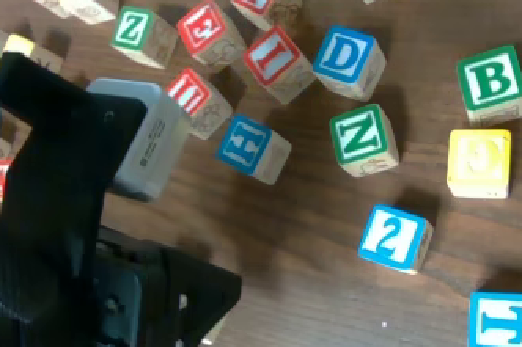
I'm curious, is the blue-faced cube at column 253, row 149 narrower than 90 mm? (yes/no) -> yes
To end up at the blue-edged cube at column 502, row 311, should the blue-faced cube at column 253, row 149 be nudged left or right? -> right
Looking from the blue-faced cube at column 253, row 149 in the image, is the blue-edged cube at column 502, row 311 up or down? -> down
